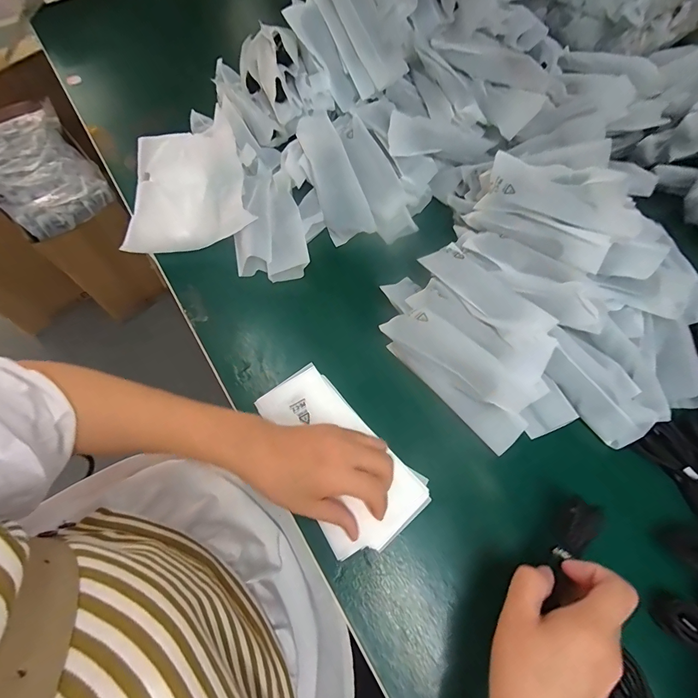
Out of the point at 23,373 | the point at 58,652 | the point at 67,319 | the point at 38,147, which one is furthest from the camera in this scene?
the point at 67,319

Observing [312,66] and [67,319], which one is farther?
[67,319]

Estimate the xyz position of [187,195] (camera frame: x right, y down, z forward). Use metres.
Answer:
(-0.208, -0.198, 0.484)

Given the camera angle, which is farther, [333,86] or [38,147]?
[38,147]

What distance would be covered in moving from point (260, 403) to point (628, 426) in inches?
14.27

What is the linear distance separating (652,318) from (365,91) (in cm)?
44.6

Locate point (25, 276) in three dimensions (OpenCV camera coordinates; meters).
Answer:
(-0.949, -0.214, 1.102)

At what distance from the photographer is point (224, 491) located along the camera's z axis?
1.404 ft

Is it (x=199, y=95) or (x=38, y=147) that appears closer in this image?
(x=199, y=95)

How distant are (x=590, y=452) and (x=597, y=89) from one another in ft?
1.512

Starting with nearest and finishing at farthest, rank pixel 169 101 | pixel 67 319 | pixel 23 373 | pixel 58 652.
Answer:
1. pixel 58 652
2. pixel 23 373
3. pixel 169 101
4. pixel 67 319

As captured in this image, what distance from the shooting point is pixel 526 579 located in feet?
0.900

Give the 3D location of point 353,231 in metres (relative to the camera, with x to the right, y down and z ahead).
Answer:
(0.006, -0.152, 0.486)

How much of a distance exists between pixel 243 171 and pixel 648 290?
0.491 metres

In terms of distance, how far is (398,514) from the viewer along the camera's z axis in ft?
1.151

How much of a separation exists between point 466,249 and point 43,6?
91.3 centimetres

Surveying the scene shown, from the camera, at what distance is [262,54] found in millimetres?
528

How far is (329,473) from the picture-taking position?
30.1 cm

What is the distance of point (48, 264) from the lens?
1107 mm

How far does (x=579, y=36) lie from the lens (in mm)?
586

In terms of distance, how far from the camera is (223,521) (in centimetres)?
39.3

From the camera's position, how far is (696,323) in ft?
1.345

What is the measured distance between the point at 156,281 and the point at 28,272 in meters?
0.356
